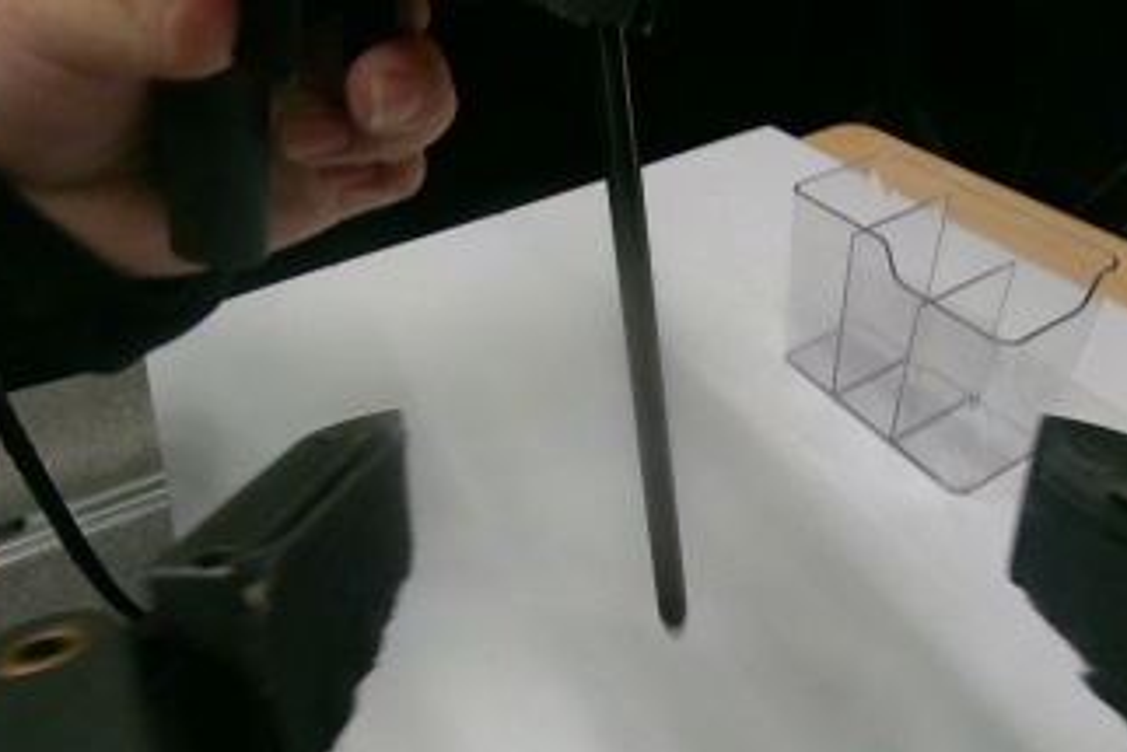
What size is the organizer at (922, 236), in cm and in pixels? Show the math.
Actual size ~ 13.1 cm
Opposite edges: (794, 262), (1064, 386)
Size in the image = sqrt((1064 - 794)**2 + (386 - 262)**2) = 297 px
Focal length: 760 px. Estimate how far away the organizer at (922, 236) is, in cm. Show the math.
Depth = focal length * actual size / size in the image = 760 * 13.1 / 297 = 33.5 cm
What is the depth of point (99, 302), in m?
0.222
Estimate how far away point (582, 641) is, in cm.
30.1
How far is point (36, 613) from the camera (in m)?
1.124
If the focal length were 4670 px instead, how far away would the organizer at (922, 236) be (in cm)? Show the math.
Depth = focal length * actual size / size in the image = 4670 * 13.1 / 297 = 206.0 cm
